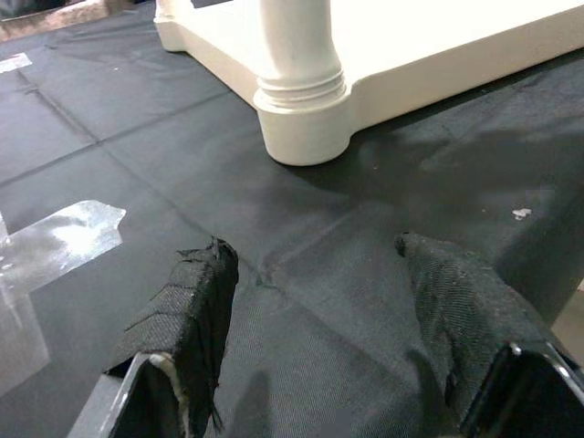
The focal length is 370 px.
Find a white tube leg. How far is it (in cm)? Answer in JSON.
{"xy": [301, 100], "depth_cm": 19.4}
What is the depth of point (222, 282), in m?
0.087
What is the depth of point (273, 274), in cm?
16.0
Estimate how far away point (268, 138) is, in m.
0.219
